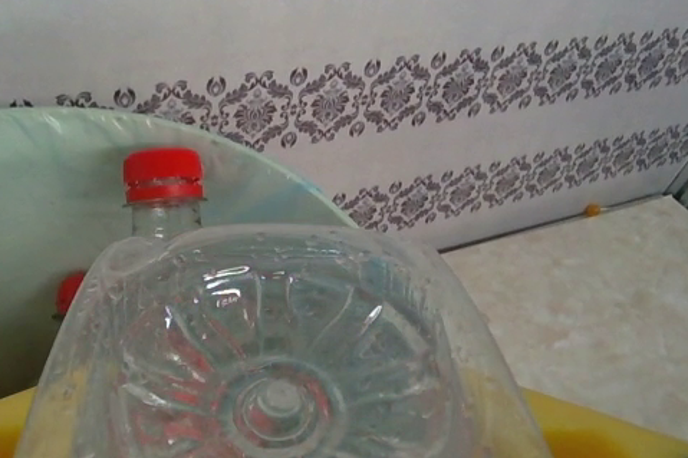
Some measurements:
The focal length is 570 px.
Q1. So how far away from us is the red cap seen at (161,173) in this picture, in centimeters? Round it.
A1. 21 centimeters

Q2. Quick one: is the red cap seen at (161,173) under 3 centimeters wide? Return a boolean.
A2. True

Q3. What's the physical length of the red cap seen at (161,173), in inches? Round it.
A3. 1 inch

